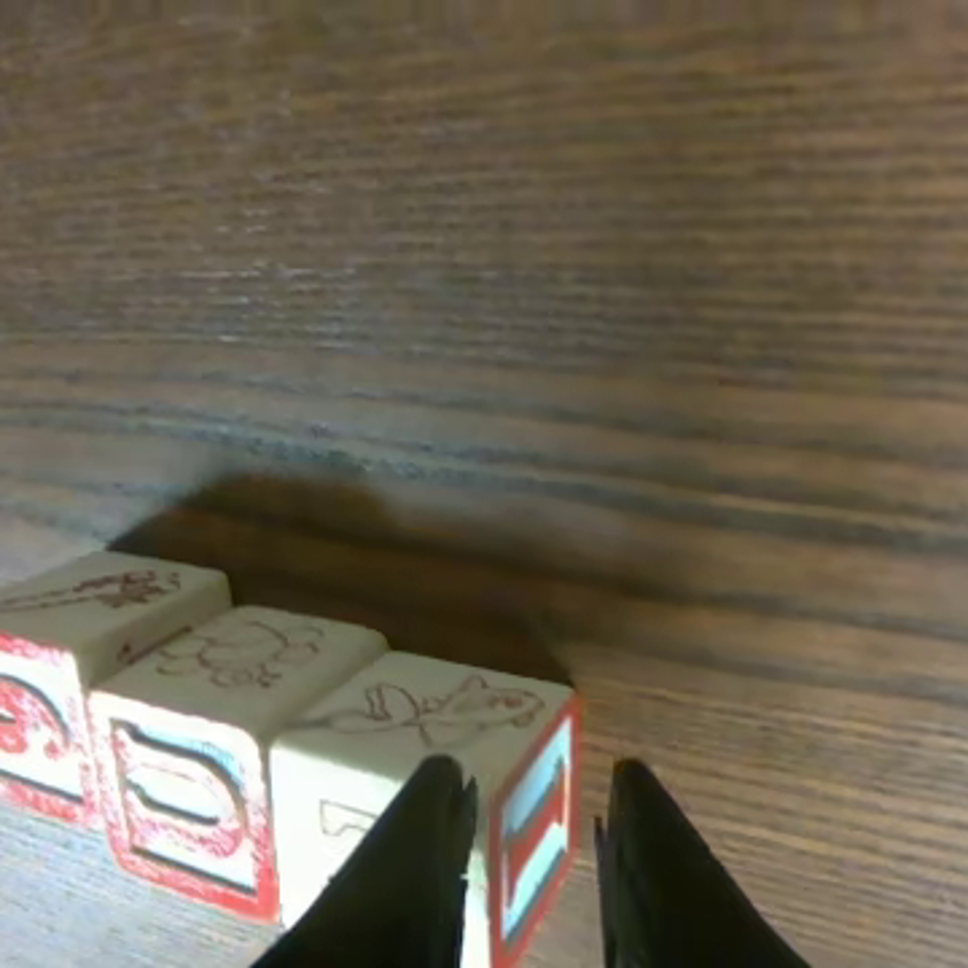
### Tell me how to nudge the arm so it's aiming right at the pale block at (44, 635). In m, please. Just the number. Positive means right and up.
-0.068, 0.001

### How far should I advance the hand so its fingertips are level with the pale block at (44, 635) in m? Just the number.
0.029

